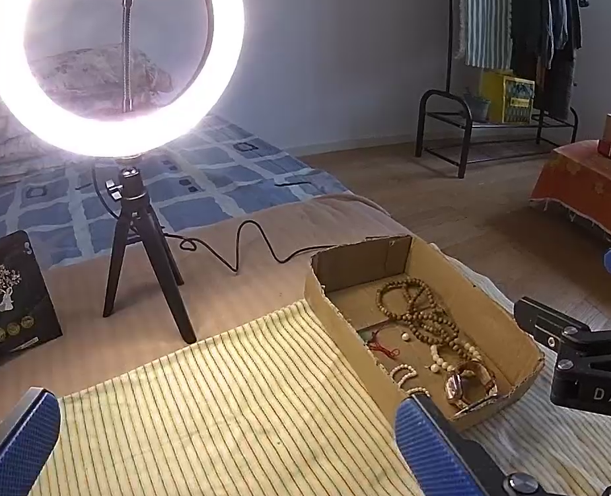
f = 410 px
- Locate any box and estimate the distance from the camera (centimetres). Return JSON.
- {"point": [503, 325], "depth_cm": 42.2}
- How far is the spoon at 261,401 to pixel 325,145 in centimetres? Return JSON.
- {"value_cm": null}
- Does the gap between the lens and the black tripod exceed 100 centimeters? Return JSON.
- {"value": false}
